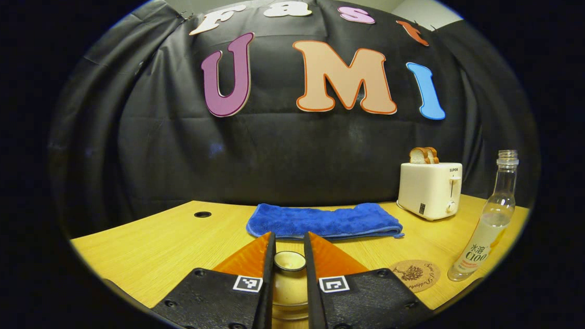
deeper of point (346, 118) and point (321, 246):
point (346, 118)
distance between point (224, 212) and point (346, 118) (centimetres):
50.1
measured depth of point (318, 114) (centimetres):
47.0
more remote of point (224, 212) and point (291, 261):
point (224, 212)
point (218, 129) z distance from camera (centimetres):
52.2
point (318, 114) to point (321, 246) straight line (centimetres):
42.9
